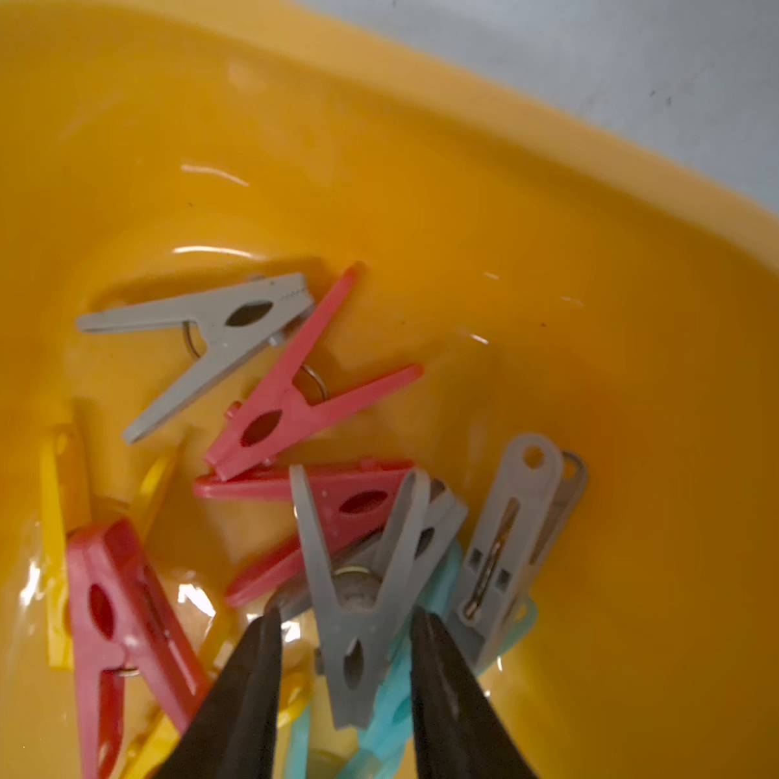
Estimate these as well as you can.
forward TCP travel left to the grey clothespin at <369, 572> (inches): 0.4
